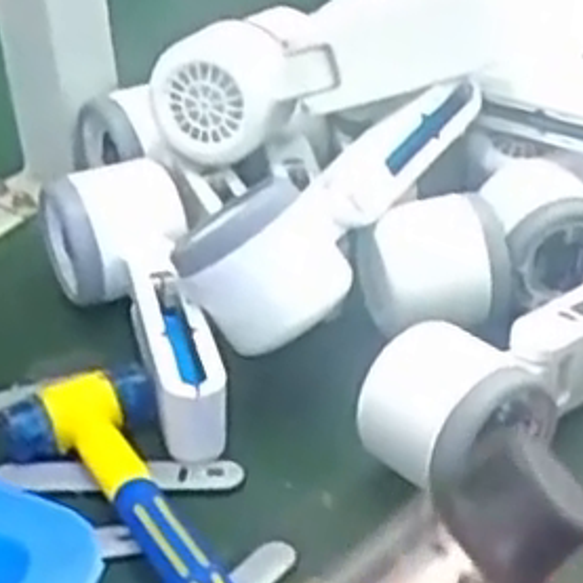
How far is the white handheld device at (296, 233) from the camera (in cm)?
53.9
